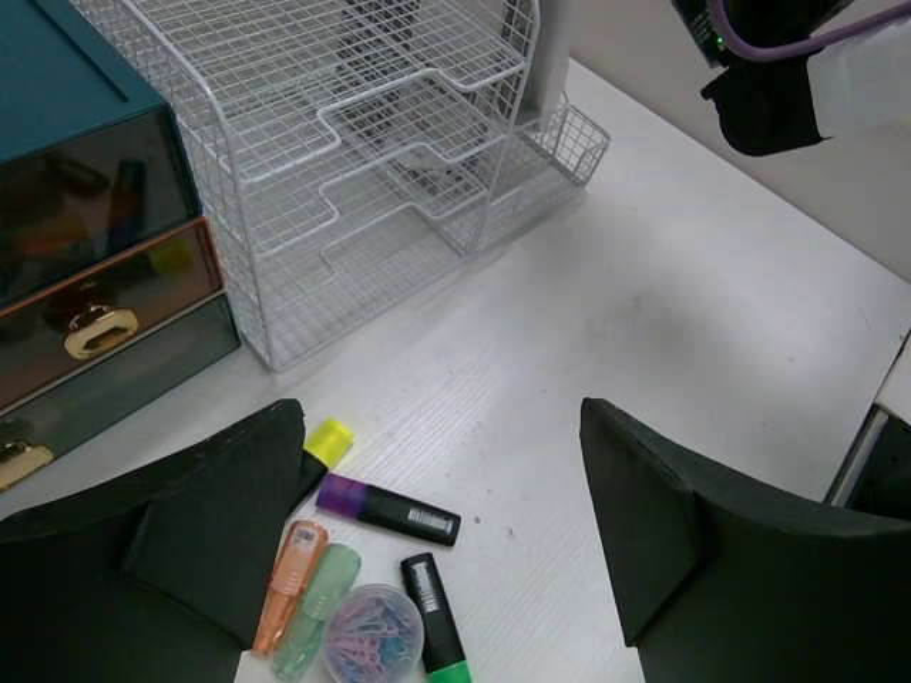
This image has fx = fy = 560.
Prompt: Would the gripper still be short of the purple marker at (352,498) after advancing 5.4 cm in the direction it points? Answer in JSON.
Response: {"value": true}

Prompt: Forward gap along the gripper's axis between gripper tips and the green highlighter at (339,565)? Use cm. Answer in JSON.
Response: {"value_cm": 4.2}

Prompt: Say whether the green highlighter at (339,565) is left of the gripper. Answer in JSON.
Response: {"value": true}

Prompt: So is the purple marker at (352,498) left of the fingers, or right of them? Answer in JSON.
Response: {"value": "left"}

